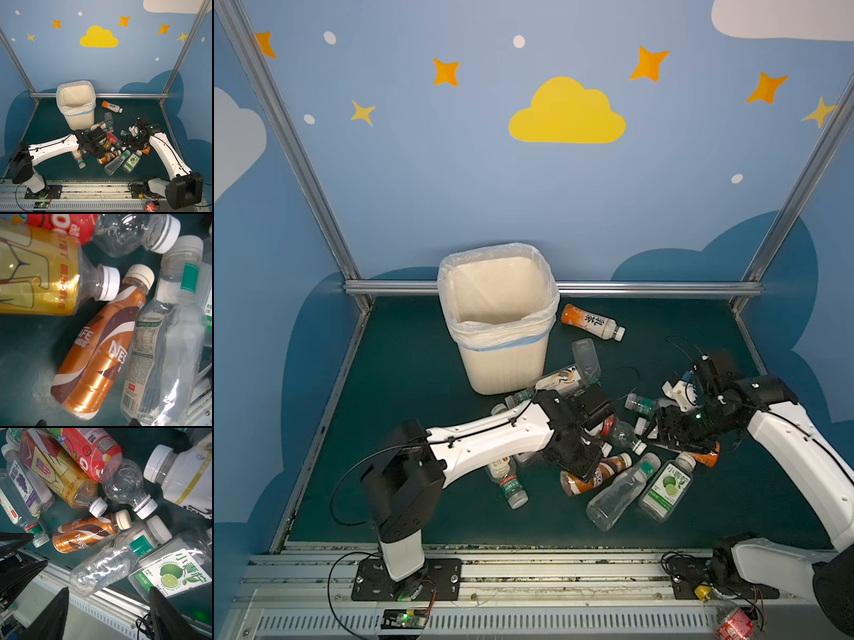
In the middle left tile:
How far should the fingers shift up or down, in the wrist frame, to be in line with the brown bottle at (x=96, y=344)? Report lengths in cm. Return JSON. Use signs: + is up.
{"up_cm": 1.5}
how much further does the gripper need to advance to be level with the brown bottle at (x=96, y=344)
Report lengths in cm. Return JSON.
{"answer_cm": 6.7}
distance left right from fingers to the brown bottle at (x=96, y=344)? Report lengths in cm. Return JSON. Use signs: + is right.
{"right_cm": 0.8}
